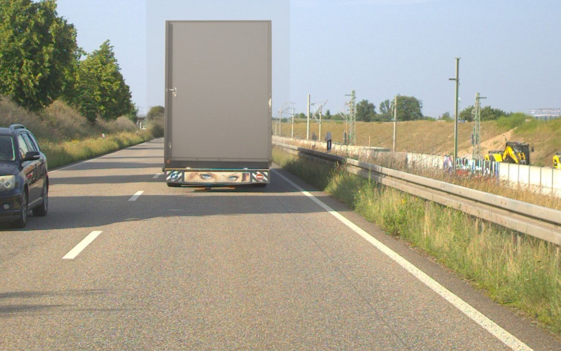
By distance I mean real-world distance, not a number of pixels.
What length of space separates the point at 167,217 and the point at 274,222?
1929mm

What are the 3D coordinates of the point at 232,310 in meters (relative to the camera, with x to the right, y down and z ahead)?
(-0.39, 1.10, 11.79)

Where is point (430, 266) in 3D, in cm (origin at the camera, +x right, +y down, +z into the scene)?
(162, 98, 1548)

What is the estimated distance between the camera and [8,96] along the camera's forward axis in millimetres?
75230

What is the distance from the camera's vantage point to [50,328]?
10732 mm

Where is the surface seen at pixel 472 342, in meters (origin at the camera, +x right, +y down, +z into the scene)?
(1.37, 1.18, 10.20)

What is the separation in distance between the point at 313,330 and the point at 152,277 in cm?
394

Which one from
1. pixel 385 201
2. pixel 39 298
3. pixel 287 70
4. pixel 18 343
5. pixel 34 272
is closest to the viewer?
pixel 18 343

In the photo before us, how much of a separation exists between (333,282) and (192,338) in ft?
12.9

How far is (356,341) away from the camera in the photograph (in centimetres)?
1019

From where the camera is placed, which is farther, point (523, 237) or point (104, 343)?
point (523, 237)

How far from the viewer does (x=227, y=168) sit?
121 ft

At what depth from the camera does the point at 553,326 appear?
10919 mm

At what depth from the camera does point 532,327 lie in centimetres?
1089

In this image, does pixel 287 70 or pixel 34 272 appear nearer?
pixel 34 272

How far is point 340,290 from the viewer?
13310 mm

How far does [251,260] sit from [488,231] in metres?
2.79

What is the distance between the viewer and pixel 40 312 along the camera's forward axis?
11624mm

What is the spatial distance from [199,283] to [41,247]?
13.9 feet

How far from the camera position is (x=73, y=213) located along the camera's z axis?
24.0m

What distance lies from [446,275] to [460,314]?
296 cm

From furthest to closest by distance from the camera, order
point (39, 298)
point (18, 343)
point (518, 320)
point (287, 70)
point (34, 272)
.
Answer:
point (287, 70) → point (34, 272) → point (39, 298) → point (518, 320) → point (18, 343)

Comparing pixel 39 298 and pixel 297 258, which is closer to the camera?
pixel 39 298
